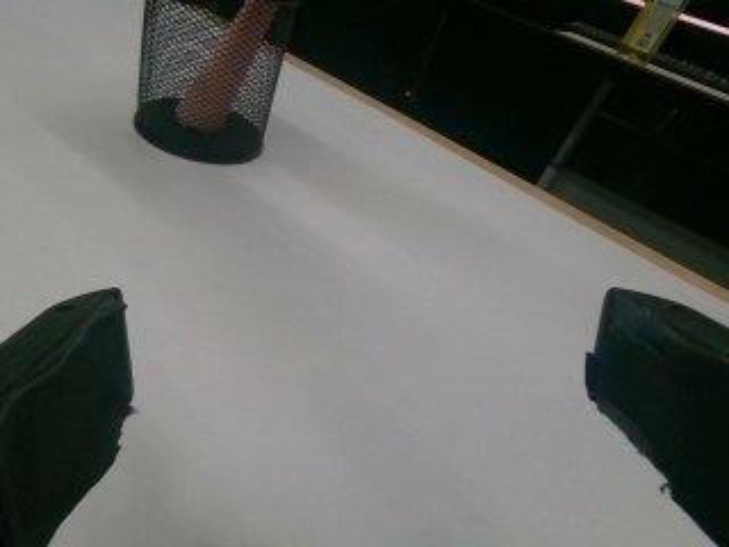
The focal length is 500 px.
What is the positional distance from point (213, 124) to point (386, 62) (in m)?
1.67

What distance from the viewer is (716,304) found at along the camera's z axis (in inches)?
14.99

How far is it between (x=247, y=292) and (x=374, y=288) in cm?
6.6

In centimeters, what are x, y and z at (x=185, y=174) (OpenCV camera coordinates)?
(-10.1, -5.6, 27.1)

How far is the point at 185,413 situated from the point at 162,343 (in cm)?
3.2

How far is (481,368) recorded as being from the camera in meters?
0.23

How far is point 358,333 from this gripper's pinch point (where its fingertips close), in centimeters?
10.5

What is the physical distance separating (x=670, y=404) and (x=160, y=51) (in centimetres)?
27.6

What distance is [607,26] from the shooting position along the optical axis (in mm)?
1484

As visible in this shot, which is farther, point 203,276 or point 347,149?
point 347,149

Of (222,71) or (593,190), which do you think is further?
(593,190)

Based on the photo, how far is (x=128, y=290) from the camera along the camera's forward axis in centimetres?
18.7

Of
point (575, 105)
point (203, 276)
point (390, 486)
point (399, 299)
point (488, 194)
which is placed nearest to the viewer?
point (390, 486)

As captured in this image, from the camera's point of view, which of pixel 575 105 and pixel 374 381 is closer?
pixel 374 381

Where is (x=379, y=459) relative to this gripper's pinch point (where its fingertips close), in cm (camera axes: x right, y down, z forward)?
(0.7, 5.6, 5.6)

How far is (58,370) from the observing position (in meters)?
0.06

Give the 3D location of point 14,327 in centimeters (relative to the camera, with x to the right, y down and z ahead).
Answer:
(-11.8, 1.8, 15.6)

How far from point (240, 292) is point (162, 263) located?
0.04 meters

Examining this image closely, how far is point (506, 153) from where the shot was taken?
174.0cm

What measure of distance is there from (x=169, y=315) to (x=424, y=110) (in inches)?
81.13

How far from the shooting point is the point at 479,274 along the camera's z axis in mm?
295

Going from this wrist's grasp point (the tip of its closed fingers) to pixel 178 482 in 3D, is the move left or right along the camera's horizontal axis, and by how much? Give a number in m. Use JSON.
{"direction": "left", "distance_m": 0.051}

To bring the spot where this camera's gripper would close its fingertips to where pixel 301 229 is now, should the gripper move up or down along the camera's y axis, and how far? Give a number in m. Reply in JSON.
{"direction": "up", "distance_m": 0.031}

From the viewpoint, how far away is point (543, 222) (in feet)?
1.30

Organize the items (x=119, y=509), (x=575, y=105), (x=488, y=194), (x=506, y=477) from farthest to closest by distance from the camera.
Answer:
(x=575, y=105) > (x=488, y=194) > (x=506, y=477) > (x=119, y=509)

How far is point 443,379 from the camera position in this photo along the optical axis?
0.693 ft

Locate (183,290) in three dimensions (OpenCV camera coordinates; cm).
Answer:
(-7.5, 0.7, 19.8)
